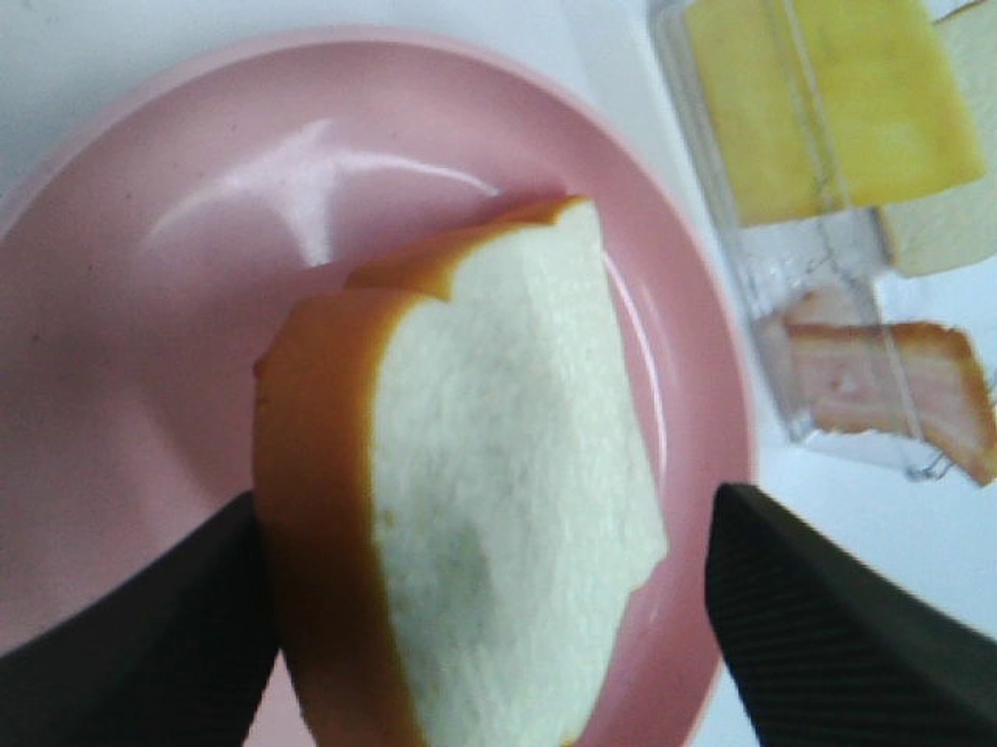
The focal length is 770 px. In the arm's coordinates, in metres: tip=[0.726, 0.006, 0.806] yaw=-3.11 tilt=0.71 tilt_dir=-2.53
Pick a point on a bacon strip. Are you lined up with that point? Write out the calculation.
Bacon strip: pixel (843, 361)
Spot straight below the gripper: (309, 473)
Offset right in the image ≈ 0.179 m
Offset up in the image ≈ 0.026 m
Image right, in the arm's axes = (cos(yaw), sin(yaw)) = (cos(-3.11), sin(-3.11)) = (-1.000, -0.032)
Image up, in the arm's axes = (-sin(yaw), cos(yaw)) = (0.032, -1.000)
Move = offset right × image right + offset up × image up = 0.179 × (-1.000, -0.032) + 0.026 × (0.032, -1.000) = (-0.178, -0.032) m
Goal = tip + move = (0.726, 0.006) + (-0.178, -0.032) = (0.548, -0.026) m
Length of the move = √((-0.178)² + (-0.032)²) = 0.181 m
Lined up (within 0.02 m)? 0.181 ≥ 0.02, so no
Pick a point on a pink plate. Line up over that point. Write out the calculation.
Pink plate: pixel (282, 159)
Spot straight below the gripper: (309, 473)
Offset right in the image ≈ -0.008 m
Offset up in the image ≈ 0.071 m
Image right, in the arm's axes = (cos(yaw), sin(yaw)) = (cos(-3.11), sin(-3.11)) = (-1.000, -0.032)
Image up, in the arm's axes = (-sin(yaw), cos(yaw)) = (0.032, -1.000)
Move = offset right × image right + offset up × image up = -0.008 × (-1.000, -0.032) + 0.071 × (0.032, -1.000) = (0.010, -0.071) m
Goal = tip + move = (0.726, 0.006) + (0.010, -0.071) = (0.736, -0.065) m
Length of the move = √(0.010² + (-0.071)²) = 0.072 m
Lined up to begin with (within 0.02 m)? 0.072 ≥ 0.02, so no
